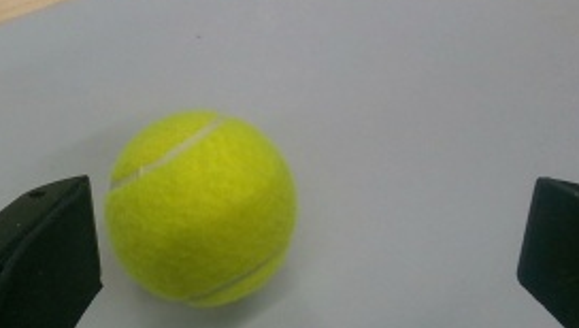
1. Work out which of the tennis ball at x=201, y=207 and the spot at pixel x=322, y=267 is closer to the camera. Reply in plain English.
Between the tennis ball at x=201, y=207 and the spot at pixel x=322, y=267, the one that comes first in depth is the tennis ball at x=201, y=207.
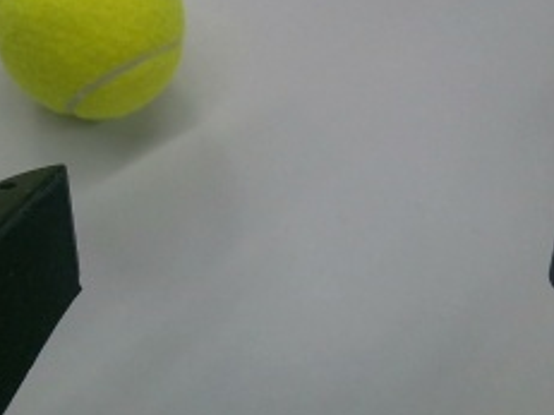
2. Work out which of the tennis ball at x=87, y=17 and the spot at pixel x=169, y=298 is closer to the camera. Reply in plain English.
Between the tennis ball at x=87, y=17 and the spot at pixel x=169, y=298, the one that comes first in depth is the tennis ball at x=87, y=17.
